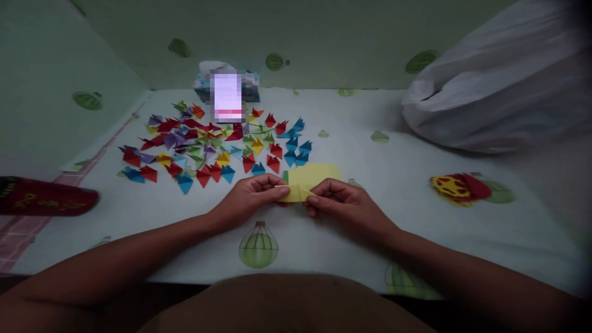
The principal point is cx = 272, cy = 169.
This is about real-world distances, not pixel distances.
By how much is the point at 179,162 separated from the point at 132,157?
0.107 m

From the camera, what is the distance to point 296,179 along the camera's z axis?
28.7 centimetres

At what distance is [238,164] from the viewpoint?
0.317 meters

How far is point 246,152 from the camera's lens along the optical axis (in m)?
0.321

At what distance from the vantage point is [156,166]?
0.317m

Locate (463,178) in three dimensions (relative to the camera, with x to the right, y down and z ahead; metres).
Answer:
(0.373, 0.024, 0.281)

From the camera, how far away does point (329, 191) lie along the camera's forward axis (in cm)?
21.7

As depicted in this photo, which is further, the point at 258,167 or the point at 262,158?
the point at 262,158

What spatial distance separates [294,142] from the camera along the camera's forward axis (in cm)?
33.4

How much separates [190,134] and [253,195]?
0.289m

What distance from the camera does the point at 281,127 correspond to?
1.169 feet

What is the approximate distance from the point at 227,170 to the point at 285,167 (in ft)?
0.394

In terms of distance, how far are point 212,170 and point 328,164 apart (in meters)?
0.245

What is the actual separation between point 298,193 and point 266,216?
9.0 centimetres

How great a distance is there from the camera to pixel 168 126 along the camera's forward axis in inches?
14.61

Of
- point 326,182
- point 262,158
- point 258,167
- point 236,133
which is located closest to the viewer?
point 326,182

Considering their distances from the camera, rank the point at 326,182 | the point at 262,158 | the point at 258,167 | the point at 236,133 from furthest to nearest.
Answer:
the point at 236,133
the point at 262,158
the point at 258,167
the point at 326,182

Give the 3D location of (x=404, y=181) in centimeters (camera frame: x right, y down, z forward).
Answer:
(26.0, 3.2, 28.6)

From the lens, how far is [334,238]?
0.240 meters

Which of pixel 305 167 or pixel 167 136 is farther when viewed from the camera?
pixel 167 136

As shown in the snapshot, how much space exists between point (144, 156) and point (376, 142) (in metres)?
0.535

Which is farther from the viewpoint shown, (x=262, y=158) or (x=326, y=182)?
(x=262, y=158)

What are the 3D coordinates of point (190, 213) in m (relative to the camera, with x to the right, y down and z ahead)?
(-0.147, 0.104, 0.253)
